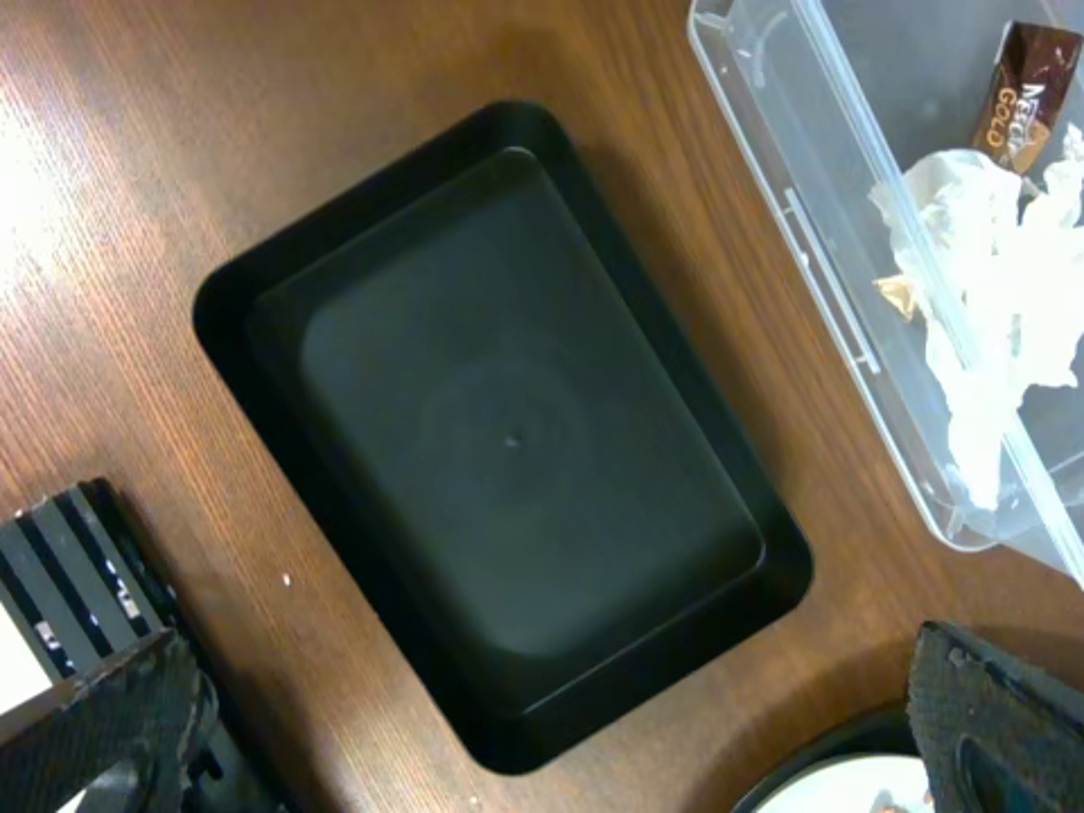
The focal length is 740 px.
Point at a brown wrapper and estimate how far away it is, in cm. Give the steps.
Location: (1037, 59)
Edge pixels: (992, 85), (1061, 107)
Size in the image = √((1061 - 992)² + (107 - 85)²) = 72 px
Actual size ≈ 3.4 cm
Distance from the camera = focal length · actual size / size in the image = 740 · 3.4 / 72 = 34.9 cm
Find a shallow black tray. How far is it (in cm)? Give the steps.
Location: (439, 335)
Edge pixels: (353, 190), (658, 689)
Size in the image = √((658 - 353)² + (689 - 190)²) = 585 px
Actual size ≈ 28.4 cm
Distance from the camera = focal length · actual size / size in the image = 740 · 28.4 / 585 = 35.9 cm
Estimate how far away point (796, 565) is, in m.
0.371
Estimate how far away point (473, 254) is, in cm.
36.1
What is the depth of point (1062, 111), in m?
0.375
